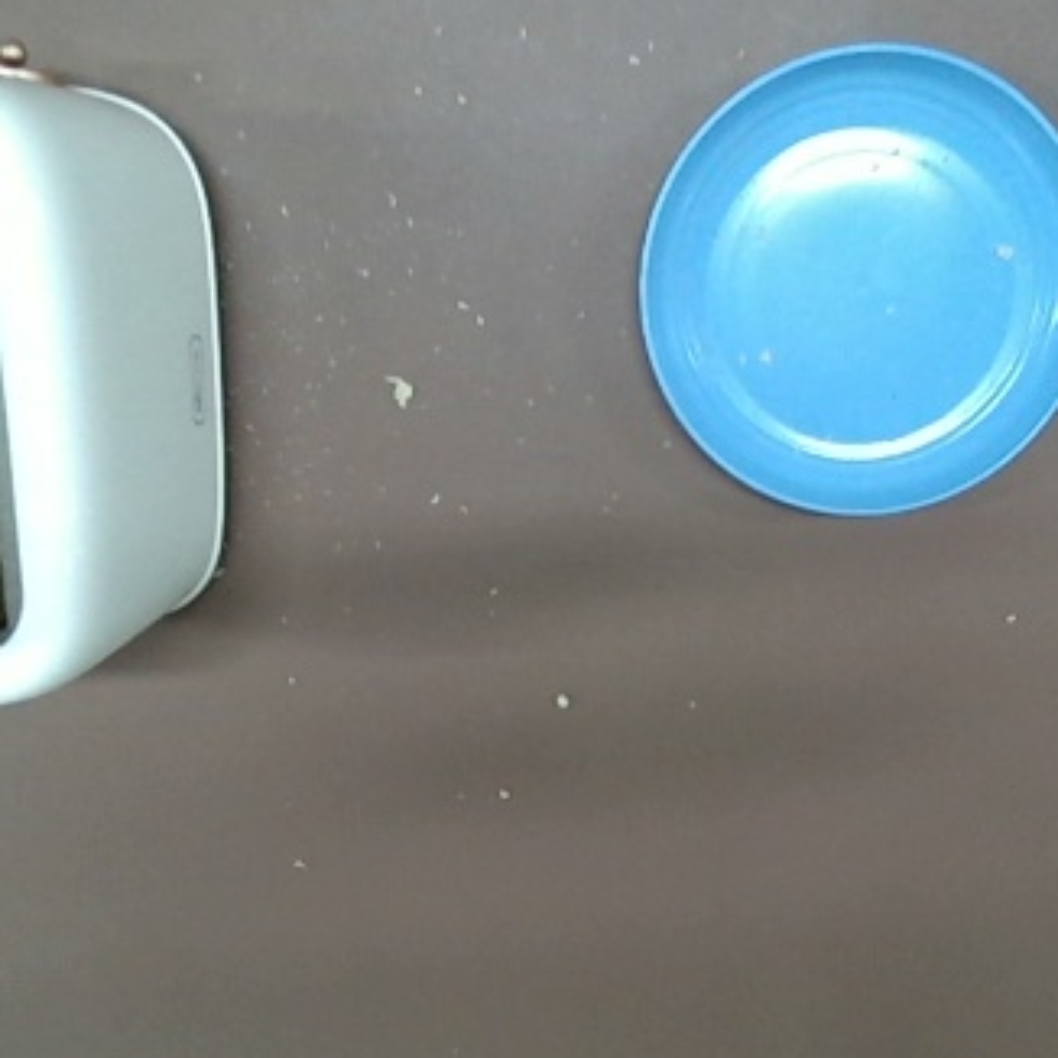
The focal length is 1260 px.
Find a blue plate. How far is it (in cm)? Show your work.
Pixel: (871, 248)
Endpoints: (703, 447), (1038, 112)
Span in pixels = √((1038 − 703)² + (447 − 112)²) = 474 px
Physical span ≈ 19.7 cm
Depth = focal length × physical span ÷ span in pixels = 1260 × 19.7 ÷ 474 = 52.4 cm
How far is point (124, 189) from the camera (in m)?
0.465
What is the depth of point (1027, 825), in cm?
64.2
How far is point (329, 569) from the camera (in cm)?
60.3
